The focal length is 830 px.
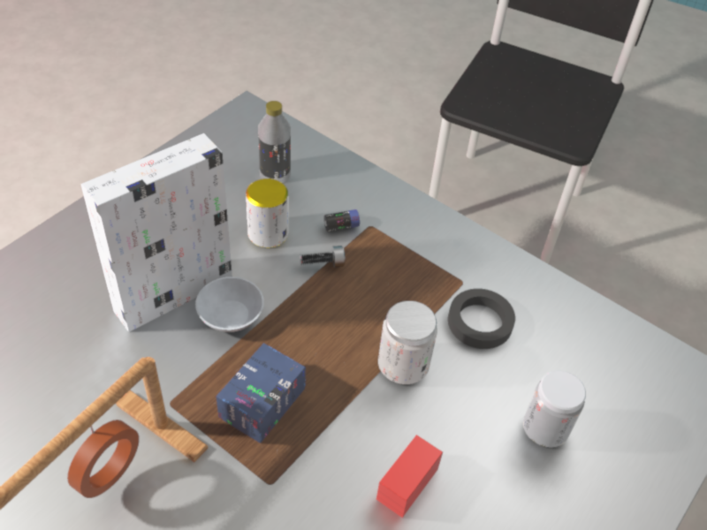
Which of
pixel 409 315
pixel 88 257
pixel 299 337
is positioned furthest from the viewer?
pixel 88 257

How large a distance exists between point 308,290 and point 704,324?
1.50 meters

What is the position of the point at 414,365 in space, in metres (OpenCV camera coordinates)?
(0.094, 0.156, 1.285)

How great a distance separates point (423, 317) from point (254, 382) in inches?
10.84

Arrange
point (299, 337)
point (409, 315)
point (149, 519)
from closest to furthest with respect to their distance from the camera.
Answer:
1. point (149, 519)
2. point (409, 315)
3. point (299, 337)

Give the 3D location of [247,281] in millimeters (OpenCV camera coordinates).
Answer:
(-181, 28, 1408)

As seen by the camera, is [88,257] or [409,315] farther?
[88,257]

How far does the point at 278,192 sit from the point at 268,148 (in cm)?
14.1

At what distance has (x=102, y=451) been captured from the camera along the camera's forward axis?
1.09 metres

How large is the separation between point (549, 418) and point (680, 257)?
1606 millimetres

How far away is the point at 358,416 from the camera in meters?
1.29

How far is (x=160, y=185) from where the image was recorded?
1198 mm

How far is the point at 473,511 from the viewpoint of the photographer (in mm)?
1196

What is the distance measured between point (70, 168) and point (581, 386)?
2.03 m

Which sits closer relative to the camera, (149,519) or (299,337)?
(149,519)

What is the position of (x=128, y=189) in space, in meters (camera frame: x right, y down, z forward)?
(-0.318, -0.107, 1.170)

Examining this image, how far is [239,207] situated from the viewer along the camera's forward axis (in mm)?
1573

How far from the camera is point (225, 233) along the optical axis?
1.36 meters

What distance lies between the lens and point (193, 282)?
54.72 inches

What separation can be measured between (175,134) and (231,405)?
1821 mm

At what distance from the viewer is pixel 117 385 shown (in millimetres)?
1090

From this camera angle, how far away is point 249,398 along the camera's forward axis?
1.23 meters

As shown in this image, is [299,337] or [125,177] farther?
[299,337]
